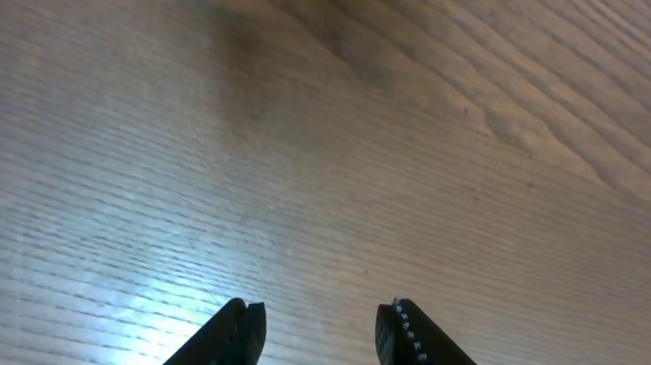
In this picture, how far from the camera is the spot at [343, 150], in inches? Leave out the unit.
7.5
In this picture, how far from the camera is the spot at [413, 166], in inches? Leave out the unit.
8.0
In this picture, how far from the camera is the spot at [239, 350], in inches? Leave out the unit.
3.1
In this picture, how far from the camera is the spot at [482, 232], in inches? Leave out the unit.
8.8
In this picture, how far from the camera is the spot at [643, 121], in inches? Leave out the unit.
9.5
